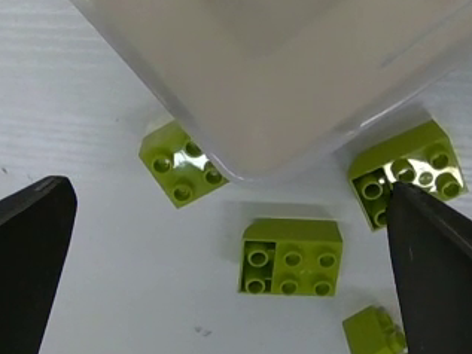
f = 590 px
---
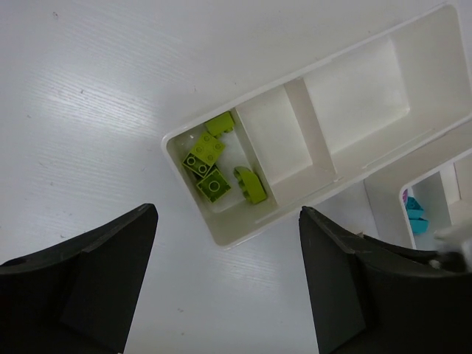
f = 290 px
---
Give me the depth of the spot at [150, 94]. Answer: Around 354 millimetres
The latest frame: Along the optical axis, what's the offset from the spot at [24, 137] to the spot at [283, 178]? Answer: Around 85 millimetres
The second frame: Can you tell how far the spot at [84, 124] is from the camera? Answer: Around 344 millimetres
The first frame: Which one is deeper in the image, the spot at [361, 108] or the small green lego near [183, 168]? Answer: The small green lego near [183, 168]
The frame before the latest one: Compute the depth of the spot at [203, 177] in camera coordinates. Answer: Around 250 millimetres
